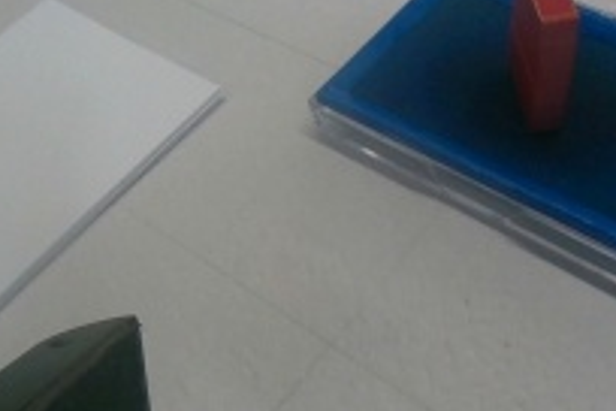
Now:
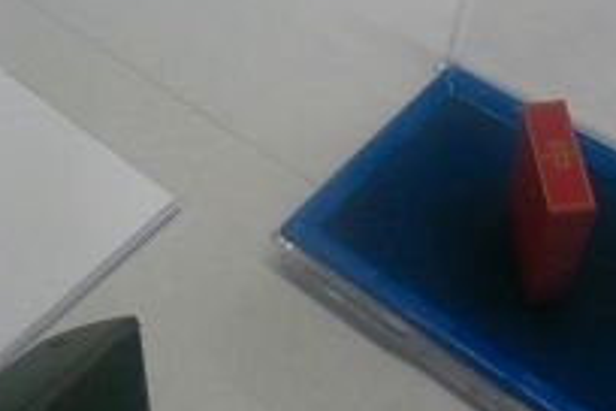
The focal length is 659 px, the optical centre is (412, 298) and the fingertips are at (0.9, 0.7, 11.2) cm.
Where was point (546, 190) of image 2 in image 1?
[537, 7]
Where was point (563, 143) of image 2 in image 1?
out of view
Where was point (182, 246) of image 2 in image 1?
[230, 125]
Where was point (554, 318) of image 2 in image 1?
[553, 142]
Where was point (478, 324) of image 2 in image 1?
[490, 151]
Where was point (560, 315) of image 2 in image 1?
[557, 139]
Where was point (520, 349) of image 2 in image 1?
[526, 166]
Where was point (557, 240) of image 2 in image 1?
[549, 55]
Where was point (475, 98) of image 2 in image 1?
out of view
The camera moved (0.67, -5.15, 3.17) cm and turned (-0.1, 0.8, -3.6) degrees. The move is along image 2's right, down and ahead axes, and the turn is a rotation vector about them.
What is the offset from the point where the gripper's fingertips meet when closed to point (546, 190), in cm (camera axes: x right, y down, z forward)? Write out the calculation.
In image 1: (537, 7)
Lens distortion: small
Without the rotation = (537, 7) rotated by (0.1, -0.8, 3.6) degrees = (546, 15)
Shift in y = 15 - 190 = -175 px
Pixels from centre = 15 - 298 = -283 px
Depth = (focal length * move down - pixels from centre * move ahead) / shift = (659 * (-5.15) - (-283) * 3.17) / (-175) = (-3393.85 - (-897.11)) / (-175) = -2496.74 / (-175) = 14.3 cm
Right of the camera = (x - centre x) * depth / focal length = (546 - 412) * 14.3 / 659 = 2.9 cm
Down from the camera = (y - centre y) * depth / focal length = (190 - 298) * 14.3 / 659 = -2.3 cm
Offset = (right, down, depth) - fingertips = (2.9, -2.3, 14.3) - (0.9, 0.7, 11.2) = (2.0, -3.0, 3.1) cm
Between the fingers? no
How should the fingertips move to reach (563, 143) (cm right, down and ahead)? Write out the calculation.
In image 1: out of view, so can't triangulate
Depth by eye ~ 14.9 cm
Right of the camera = (x - centre x) * depth / focal length = (563 - 412) * 14.9 / 659 = 3.4 cm
Down from the camera = (y - centre y) * depth / focal length = (143 - 298) * 14.9 / 659 = -3.5 cm
Offset = (right, down, depth) - fingertips = (3.4, -3.5, 14.9) - (0.9, 0.7, 11.2) = (2.5, -4.2, 3.7) cm
Between the fingers? no
